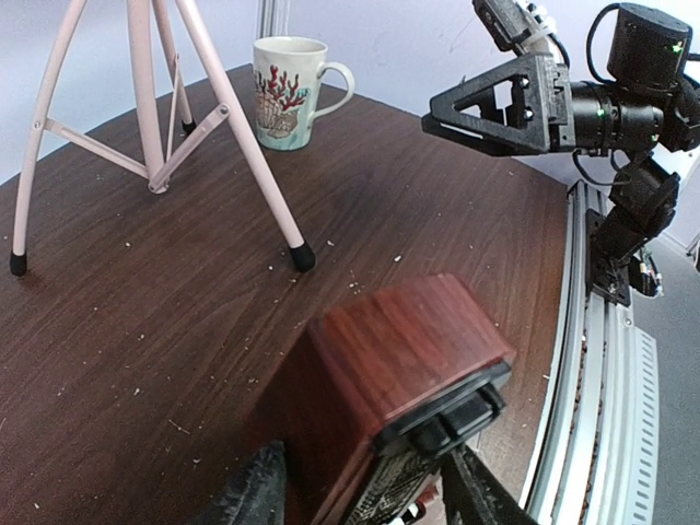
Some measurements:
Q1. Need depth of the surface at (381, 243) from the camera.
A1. 37.7 centimetres.

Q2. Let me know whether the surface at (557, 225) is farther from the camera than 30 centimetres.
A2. Yes.

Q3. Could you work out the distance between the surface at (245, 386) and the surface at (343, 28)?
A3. 69.4 centimetres.

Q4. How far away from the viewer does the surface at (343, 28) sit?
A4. 63.3 centimetres.

